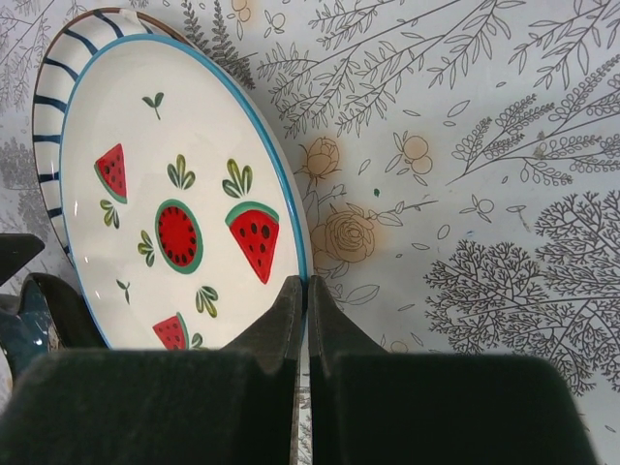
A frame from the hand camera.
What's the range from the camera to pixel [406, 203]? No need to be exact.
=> approximately 0.17 m
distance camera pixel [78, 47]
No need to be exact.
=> approximately 0.22 m
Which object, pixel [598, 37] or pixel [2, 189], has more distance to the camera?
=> pixel [2, 189]
